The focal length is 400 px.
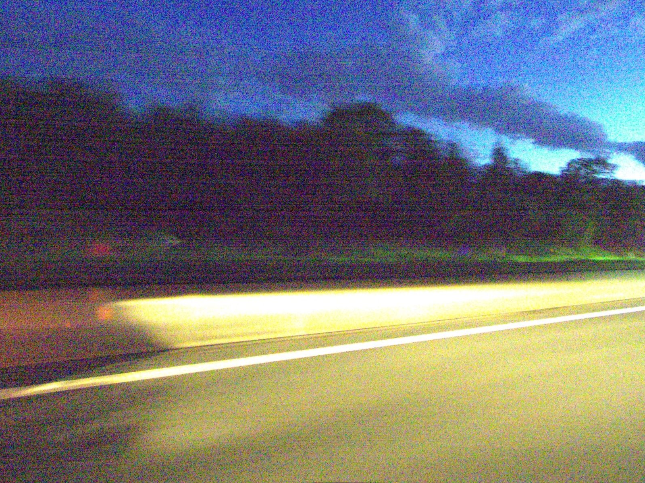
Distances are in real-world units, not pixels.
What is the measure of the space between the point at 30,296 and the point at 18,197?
23.0 metres

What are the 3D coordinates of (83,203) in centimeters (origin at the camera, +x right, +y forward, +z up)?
(-1539, 2663, 237)

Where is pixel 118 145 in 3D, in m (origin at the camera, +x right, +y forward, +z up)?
(-13.34, 26.95, 6.07)

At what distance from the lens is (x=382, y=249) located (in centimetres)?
3408

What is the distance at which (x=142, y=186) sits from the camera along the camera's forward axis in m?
25.9

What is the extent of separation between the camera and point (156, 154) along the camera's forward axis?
2909cm

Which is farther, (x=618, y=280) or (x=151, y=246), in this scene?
(x=151, y=246)

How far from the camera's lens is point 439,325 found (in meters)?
7.34

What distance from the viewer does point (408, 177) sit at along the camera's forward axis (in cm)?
4124

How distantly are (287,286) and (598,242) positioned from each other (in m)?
62.4

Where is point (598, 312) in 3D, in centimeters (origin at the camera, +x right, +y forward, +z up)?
(638, 880, -157)

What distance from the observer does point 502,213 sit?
42.8 m

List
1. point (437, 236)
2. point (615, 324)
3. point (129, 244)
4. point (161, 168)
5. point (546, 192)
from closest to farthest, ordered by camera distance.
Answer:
point (615, 324) < point (129, 244) < point (161, 168) < point (437, 236) < point (546, 192)

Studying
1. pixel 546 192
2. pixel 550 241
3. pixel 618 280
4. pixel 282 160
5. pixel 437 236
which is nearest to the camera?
pixel 618 280

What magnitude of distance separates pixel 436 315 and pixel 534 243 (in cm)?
4479

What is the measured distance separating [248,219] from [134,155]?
8640mm

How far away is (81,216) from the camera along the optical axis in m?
25.3

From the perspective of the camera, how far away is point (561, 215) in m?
51.0

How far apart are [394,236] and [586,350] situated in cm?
3145

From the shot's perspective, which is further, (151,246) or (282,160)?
(282,160)

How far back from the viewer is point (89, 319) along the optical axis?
540cm

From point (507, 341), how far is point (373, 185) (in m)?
32.9

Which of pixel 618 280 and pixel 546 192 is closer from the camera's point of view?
pixel 618 280
